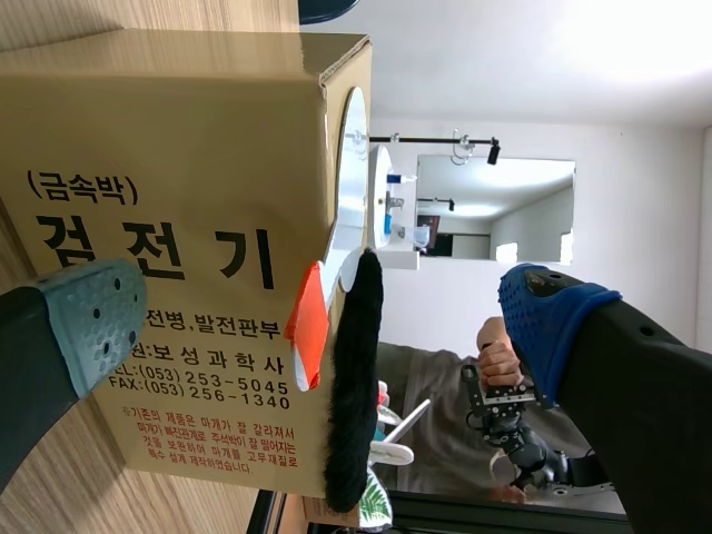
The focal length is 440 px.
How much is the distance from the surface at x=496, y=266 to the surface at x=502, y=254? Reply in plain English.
Around 18 cm.
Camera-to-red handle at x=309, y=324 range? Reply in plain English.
The camera is 10 cm from the red handle at x=309, y=324.
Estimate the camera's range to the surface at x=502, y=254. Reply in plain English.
Its depth is about 261 cm.
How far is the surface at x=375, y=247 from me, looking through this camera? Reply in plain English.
226 cm, roughly.
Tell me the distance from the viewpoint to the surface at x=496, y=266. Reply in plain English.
It's about 246 cm away.
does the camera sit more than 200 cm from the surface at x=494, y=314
yep
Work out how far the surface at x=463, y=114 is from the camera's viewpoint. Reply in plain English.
It's about 236 cm away.
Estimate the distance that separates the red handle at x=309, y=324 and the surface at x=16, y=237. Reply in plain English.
Best guess: 11 cm.
